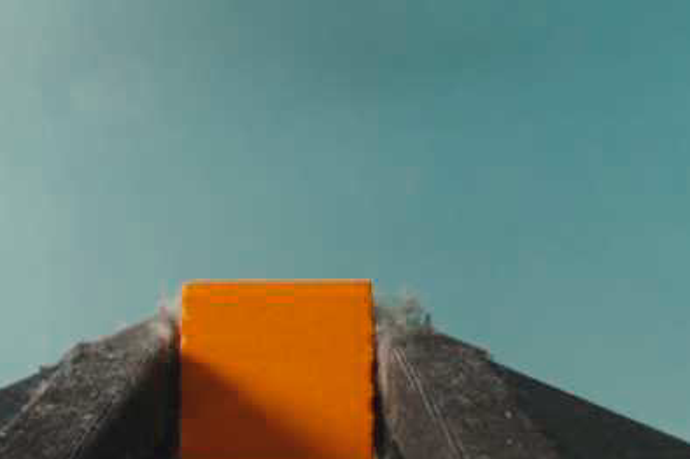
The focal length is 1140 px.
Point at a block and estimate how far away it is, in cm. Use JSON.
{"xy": [275, 375], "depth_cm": 13.7}
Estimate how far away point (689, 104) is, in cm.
35.2
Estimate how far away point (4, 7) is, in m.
0.37
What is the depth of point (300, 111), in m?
0.36
